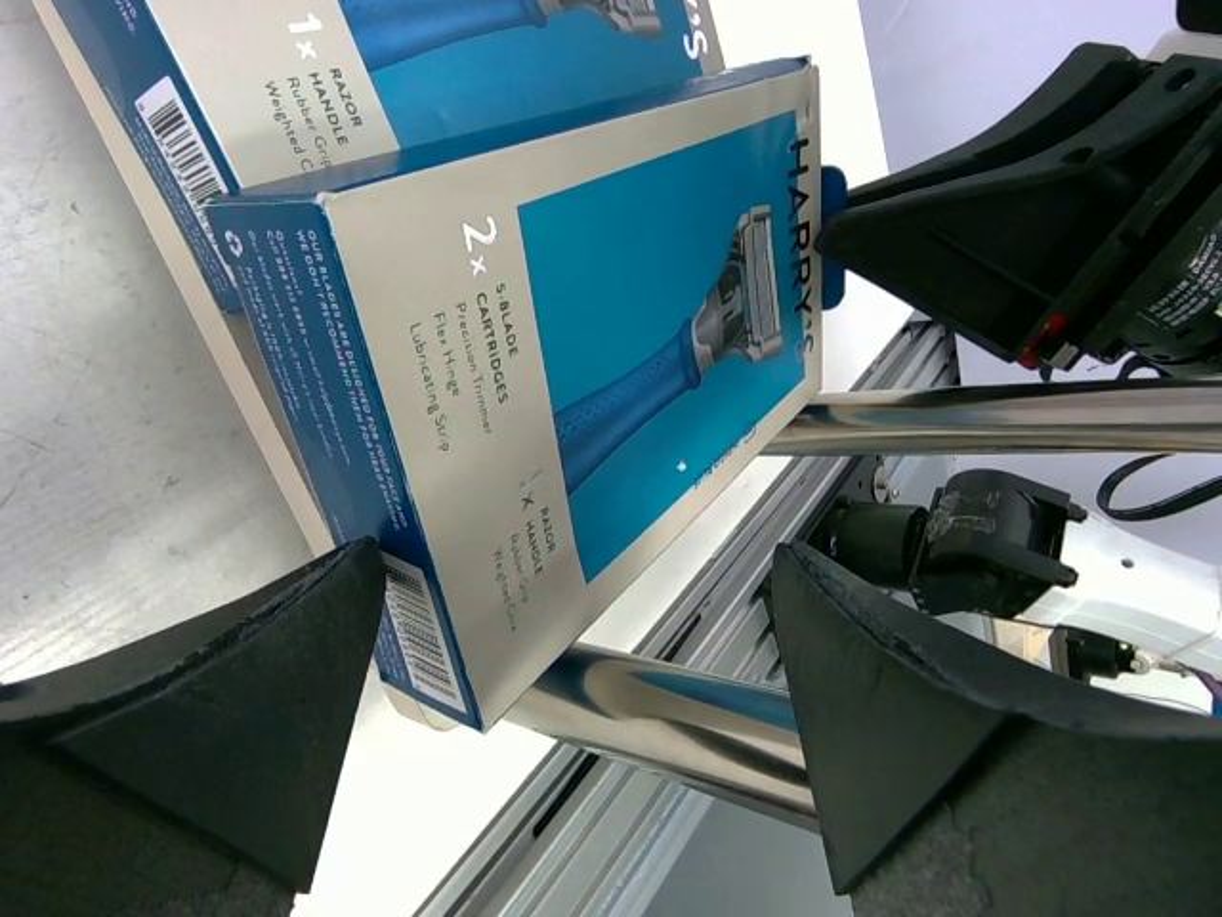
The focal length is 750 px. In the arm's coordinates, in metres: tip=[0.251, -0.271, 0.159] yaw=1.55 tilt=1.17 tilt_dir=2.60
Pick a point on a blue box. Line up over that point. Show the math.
Blue box: pixel (537, 333)
Where the gripper would land: (529, 549)
Error right in the image: about -0.007 m
Error up in the image: about 0.044 m
Image right, in the arm's axes = (cos(yaw), sin(yaw)) = (cos(1.55), sin(1.55)) = (0.021, 1.000)
Image up, in the arm's axes = (-sin(yaw), cos(yaw)) = (-1.000, 0.021)
Move = error right * image right + error up * image up = -0.007 * (0.021, 1.000) + 0.044 * (-1.000, 0.021) = (-0.044, -0.006) m
Target = tip + move = (0.251, -0.271) + (-0.044, -0.006) = (0.207, -0.277) m
Distance to move = sqrt((-0.044)^2 + (-0.006)^2) = 0.044 m
Lined up before the move (within 0.02 m)? 0.044 >= 0.02, so no
